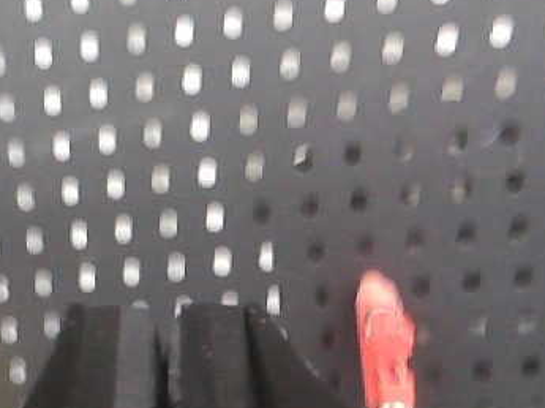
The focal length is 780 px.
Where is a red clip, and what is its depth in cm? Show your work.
Pixel: (387, 329)
Endpoints: (363, 370), (407, 365)
Apparent size = sqrt((407 - 363)^2 + (370 - 365)^2) = 44 px
Actual size: about 1.3 cm
Depth = focal length * actual size / apparent size = 780 * 1.3 / 44 = 23.0 cm
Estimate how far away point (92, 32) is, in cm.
25.7
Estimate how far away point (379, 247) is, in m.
0.26
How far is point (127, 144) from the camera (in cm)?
26.2
